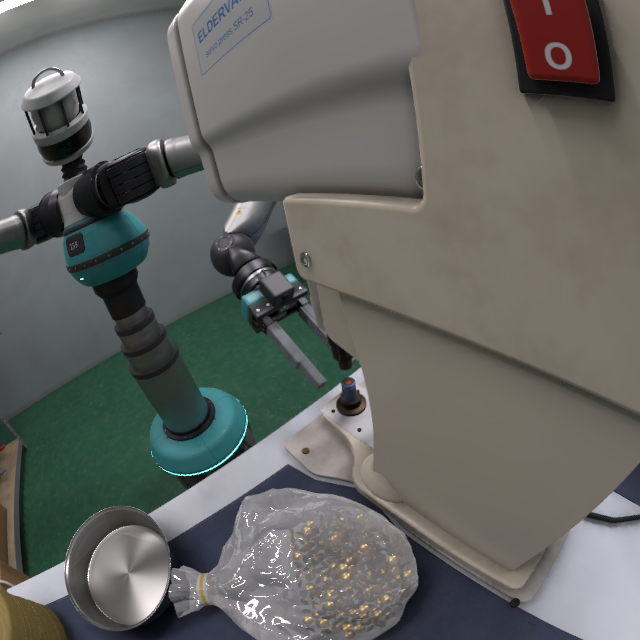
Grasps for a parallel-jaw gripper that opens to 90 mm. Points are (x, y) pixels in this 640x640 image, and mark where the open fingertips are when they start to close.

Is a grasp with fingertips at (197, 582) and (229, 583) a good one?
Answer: Yes

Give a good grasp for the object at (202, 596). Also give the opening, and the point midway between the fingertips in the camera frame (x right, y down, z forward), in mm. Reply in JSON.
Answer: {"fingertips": [[195, 596], [230, 601]], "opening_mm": 38, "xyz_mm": [-102, 264, 196]}

